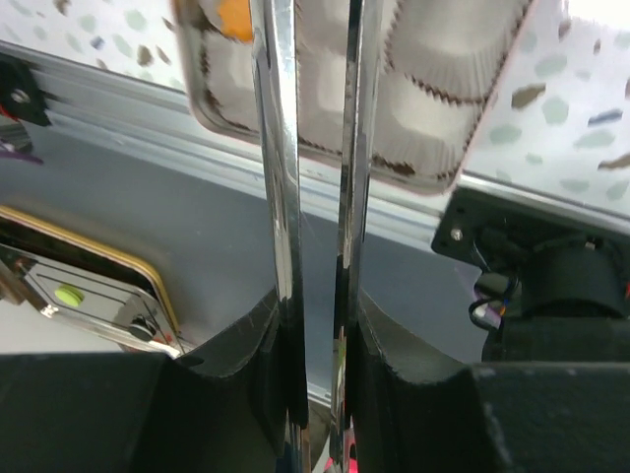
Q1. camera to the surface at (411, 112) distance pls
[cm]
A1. 23.0 cm.

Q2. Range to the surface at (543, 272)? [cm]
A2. 27.0 cm.

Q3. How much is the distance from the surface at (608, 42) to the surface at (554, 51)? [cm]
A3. 2.4 cm.

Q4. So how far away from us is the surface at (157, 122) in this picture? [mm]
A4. 359 mm.

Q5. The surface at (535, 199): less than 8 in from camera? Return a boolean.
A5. False

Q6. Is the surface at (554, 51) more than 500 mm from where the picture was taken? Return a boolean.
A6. False

